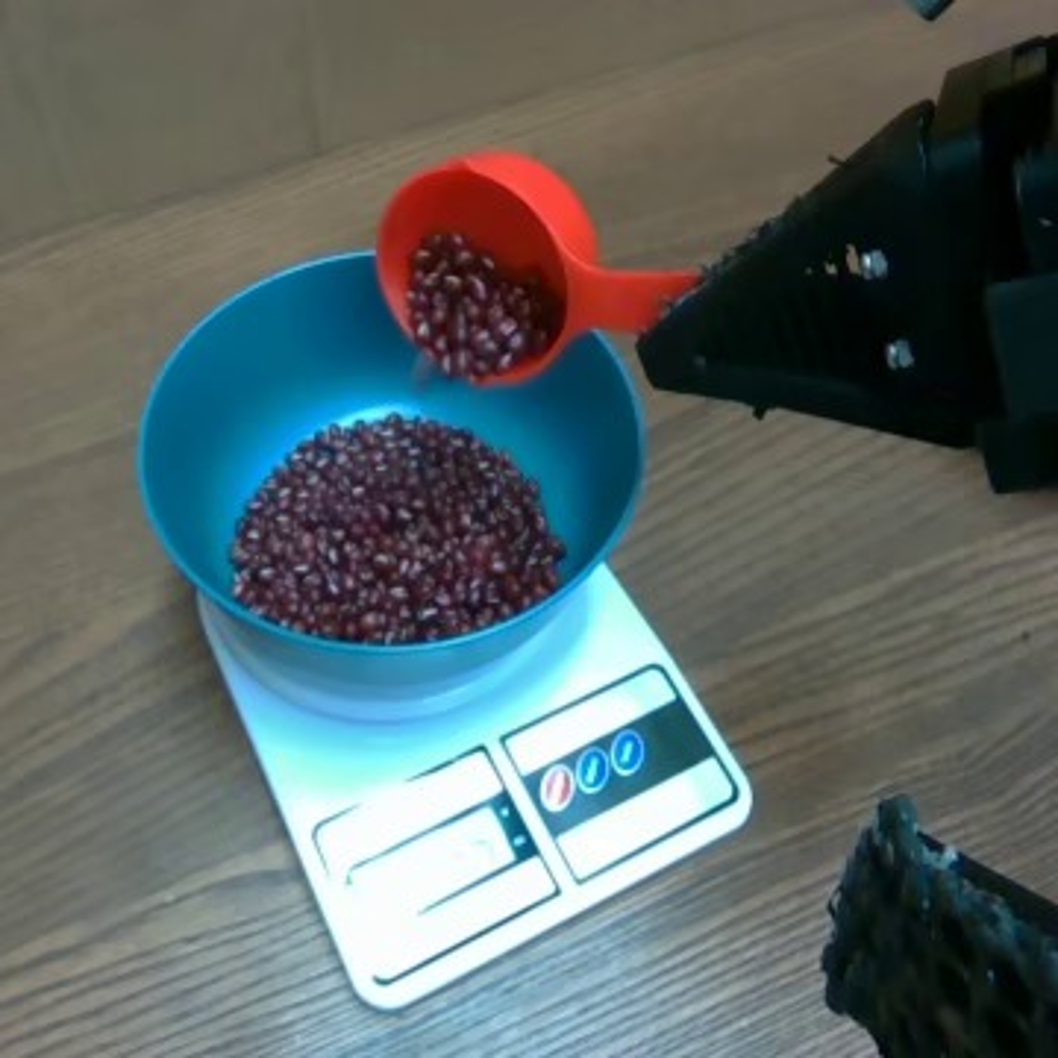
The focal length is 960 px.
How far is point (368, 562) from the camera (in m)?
0.346
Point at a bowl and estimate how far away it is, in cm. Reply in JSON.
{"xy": [298, 357], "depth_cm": 37.5}
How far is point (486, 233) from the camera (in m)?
0.265
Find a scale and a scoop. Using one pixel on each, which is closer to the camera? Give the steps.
Scale: at (533, 780), depth ≈ 33.3 cm
Scoop: at (489, 195), depth ≈ 25.6 cm
Compare the depths: 25.6 < 33.3
Closer to the camera: scoop
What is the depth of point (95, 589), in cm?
40.5
